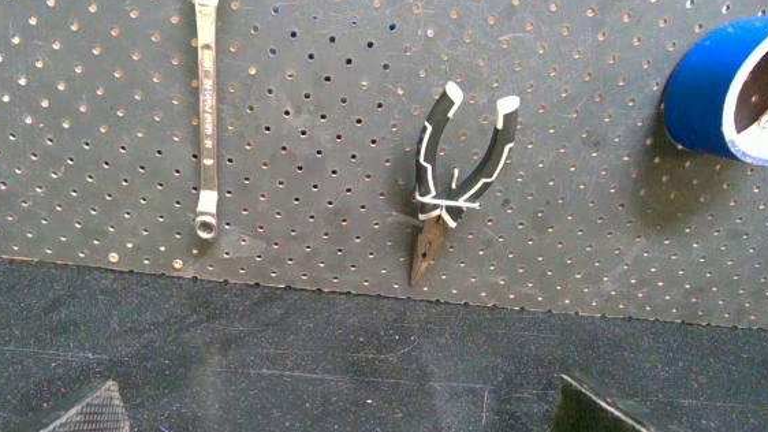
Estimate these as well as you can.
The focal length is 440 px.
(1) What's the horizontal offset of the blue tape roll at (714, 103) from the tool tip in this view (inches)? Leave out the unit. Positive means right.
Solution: 9.1
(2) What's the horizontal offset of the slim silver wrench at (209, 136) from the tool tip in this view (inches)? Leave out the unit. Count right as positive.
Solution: -3.9
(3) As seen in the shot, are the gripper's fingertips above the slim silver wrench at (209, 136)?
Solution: no
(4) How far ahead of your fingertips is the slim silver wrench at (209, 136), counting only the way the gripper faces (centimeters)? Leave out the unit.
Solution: 23.9
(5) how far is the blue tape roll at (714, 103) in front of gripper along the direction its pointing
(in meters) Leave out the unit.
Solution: 0.236
